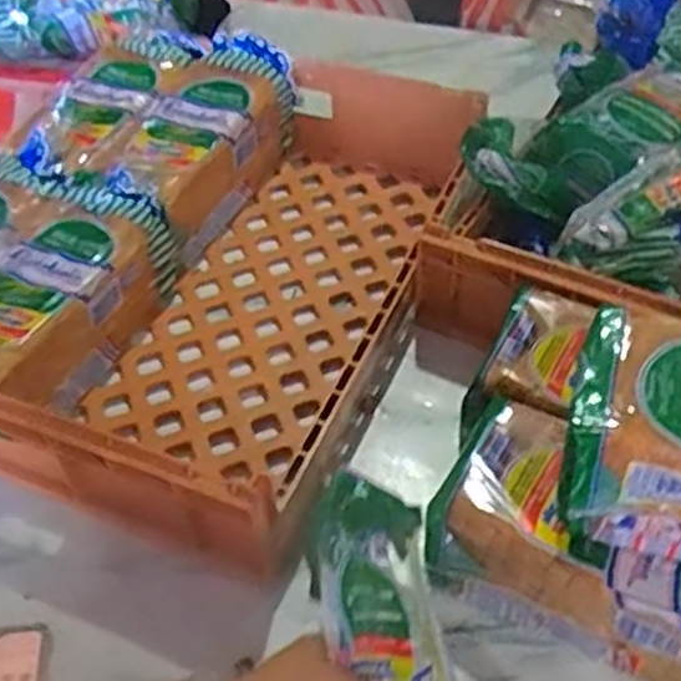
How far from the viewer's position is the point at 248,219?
0.956 metres

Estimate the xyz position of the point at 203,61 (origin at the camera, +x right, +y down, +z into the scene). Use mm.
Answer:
(-159, -324, 981)

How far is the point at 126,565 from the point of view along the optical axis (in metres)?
0.697

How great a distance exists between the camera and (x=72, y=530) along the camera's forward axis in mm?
697

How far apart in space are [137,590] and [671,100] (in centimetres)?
70.9

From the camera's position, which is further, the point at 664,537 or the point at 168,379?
the point at 168,379

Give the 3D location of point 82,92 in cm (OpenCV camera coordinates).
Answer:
(-29.0, -27.8, 94.6)

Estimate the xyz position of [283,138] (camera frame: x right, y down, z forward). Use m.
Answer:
(-0.069, -0.242, 1.013)

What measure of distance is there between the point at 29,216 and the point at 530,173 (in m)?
0.483

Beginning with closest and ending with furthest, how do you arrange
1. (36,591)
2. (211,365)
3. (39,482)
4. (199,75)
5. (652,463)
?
(652,463)
(36,591)
(39,482)
(211,365)
(199,75)

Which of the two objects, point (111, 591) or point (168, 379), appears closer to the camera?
point (111, 591)

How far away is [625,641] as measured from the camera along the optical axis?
1.878 feet

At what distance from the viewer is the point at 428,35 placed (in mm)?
1267

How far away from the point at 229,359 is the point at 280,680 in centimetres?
38.0

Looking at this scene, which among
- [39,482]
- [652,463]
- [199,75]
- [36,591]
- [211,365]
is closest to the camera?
[652,463]

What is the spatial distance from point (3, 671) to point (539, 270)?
1.724 feet

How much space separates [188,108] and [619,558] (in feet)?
2.102

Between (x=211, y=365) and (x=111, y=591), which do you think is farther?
(x=211, y=365)

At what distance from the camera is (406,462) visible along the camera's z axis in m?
0.730

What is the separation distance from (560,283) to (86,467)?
41.7 cm

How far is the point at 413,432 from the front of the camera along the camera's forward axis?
75.5 centimetres

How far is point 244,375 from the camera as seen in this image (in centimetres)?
80.1

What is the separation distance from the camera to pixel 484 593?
2.063 feet
